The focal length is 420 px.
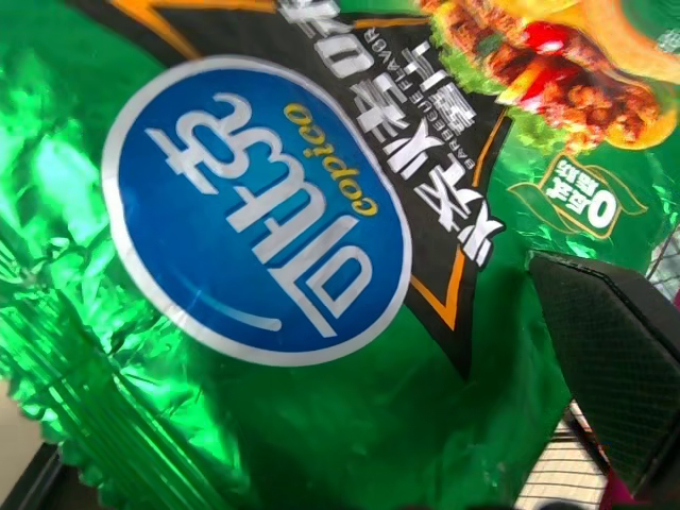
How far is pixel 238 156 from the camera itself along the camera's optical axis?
75mm

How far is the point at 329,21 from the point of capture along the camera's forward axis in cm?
10.0

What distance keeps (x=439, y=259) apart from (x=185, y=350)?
5.7cm

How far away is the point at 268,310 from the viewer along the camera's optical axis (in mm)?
72

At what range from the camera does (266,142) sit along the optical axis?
7.9cm

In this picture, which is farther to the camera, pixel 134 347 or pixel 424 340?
pixel 424 340

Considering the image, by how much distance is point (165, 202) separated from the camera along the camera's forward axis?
0.068m

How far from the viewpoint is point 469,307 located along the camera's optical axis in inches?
3.69

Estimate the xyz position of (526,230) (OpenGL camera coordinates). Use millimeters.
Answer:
(49, 6, -106)

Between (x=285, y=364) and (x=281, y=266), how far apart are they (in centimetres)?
1.7

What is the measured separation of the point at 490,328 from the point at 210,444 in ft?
0.208

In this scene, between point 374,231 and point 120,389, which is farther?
point 374,231

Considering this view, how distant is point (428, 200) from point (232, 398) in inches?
2.42

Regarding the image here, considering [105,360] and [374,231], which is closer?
[105,360]

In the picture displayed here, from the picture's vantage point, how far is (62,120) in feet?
0.218

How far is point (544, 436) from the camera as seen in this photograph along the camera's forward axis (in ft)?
0.314

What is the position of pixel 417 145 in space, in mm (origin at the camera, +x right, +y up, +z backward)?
(20, 27, -102)

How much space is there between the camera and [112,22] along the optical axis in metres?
0.074

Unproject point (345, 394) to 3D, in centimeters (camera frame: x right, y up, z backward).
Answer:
(0.2, -2.5, -7.6)

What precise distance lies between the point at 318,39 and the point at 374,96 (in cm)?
1.9
